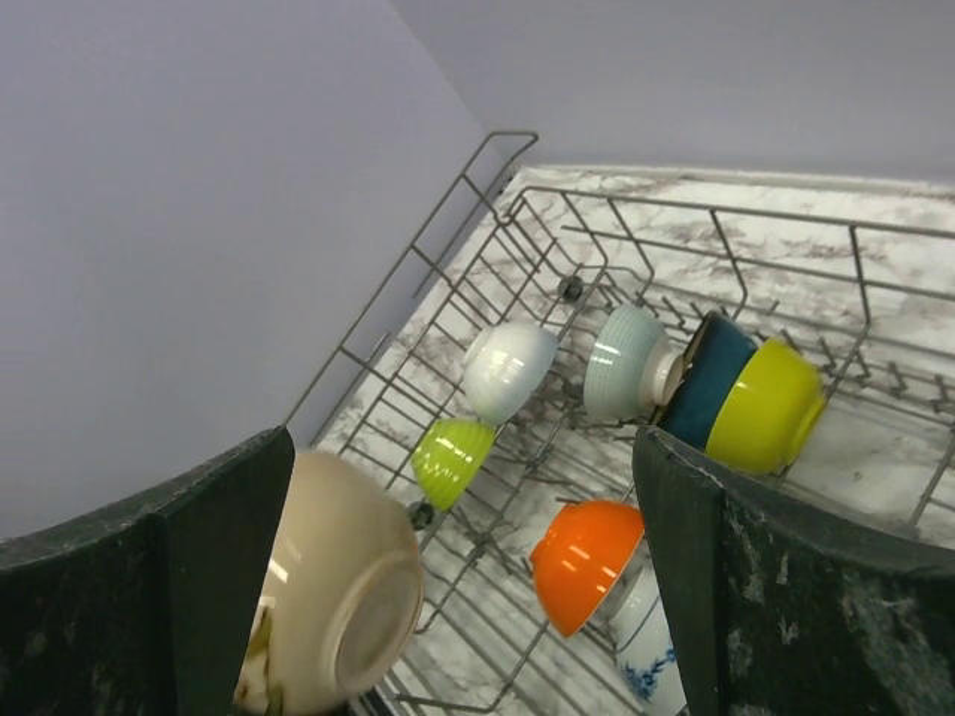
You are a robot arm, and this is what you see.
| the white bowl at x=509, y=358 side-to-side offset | Right by 0.03m. |
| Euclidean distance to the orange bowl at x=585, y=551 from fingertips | 0.31m. |
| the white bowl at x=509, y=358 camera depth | 0.58m. |
